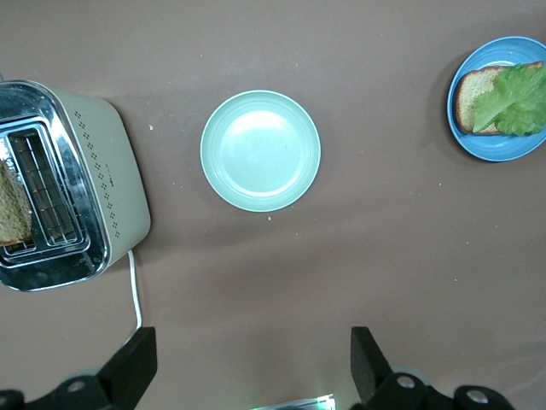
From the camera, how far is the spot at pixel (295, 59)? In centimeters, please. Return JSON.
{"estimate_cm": 54.2}
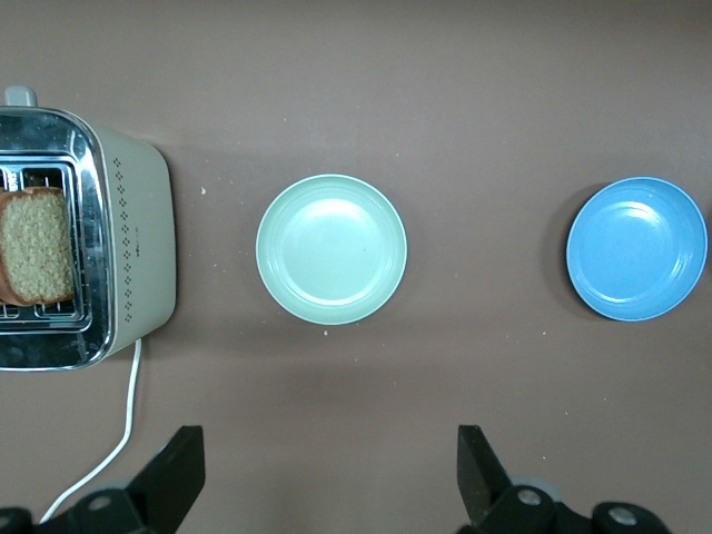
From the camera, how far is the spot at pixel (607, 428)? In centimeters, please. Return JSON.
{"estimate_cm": 64.2}
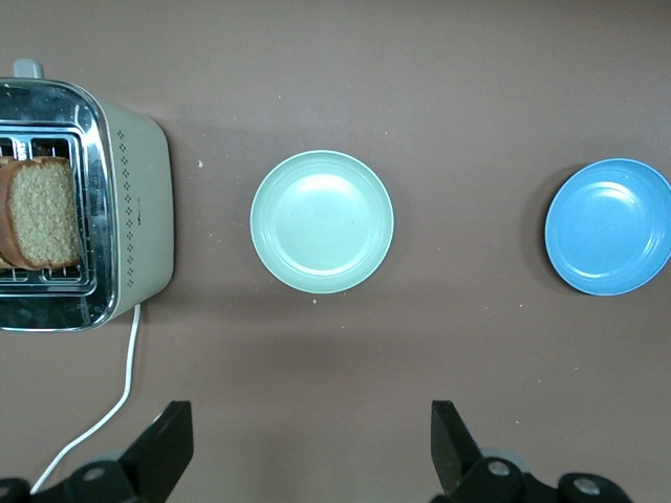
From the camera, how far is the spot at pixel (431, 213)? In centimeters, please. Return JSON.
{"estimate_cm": 59.2}
